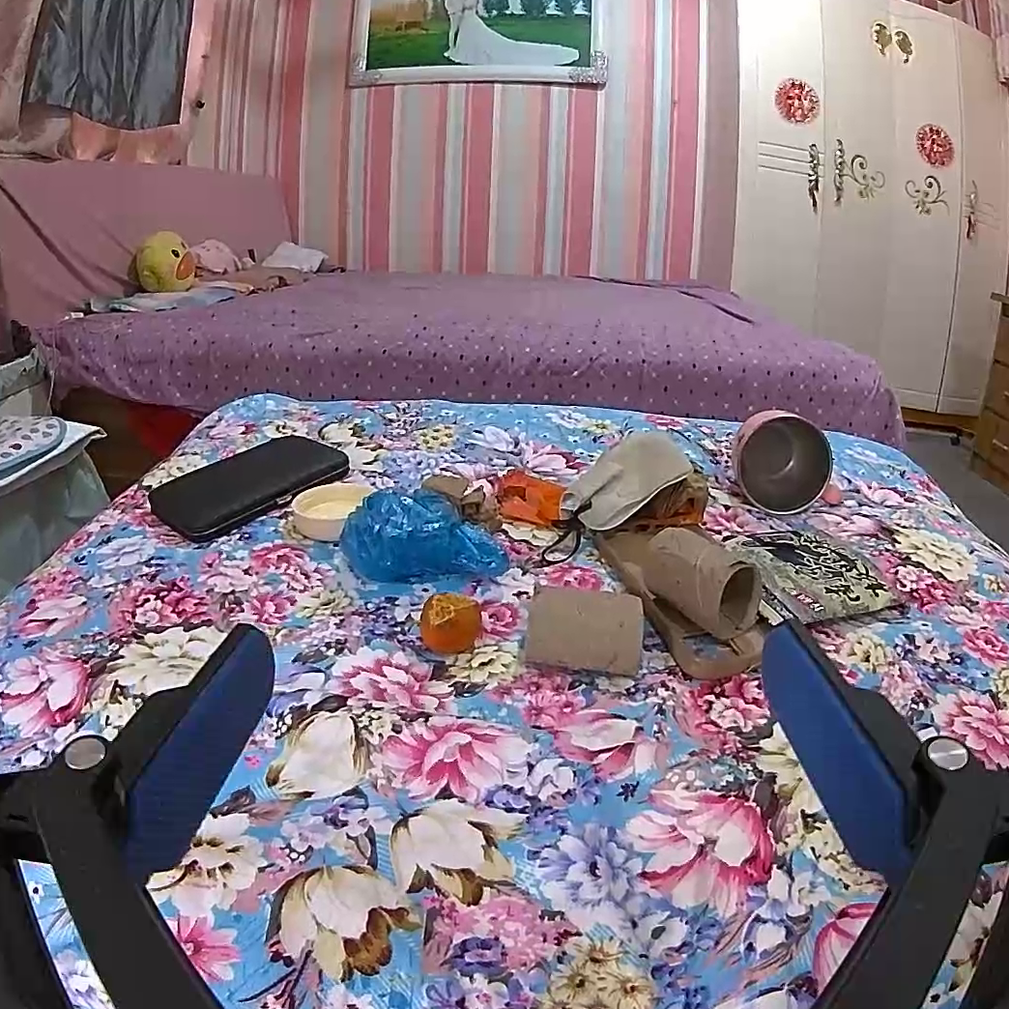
Query: Estimate, in the real 3D scene, the distance from the cardboard roll at (585, 633) to the brown tray at (682, 631). Reply in plain English.
Result: Roughly 6.5 centimetres in a straight line.
Query: checking depth order, the flowered worktop or the cardboard roll nearer the camera? Reply in plain English.
Result: That's the flowered worktop.
Query: Tell me which of the orange scrap and the black case sits nearer to the lens. Reply in plain English.
Result: Going with the orange scrap.
Query: What's the camera depth reading for the blue bag? Reply in plain English.
Result: Around 32.1 centimetres.
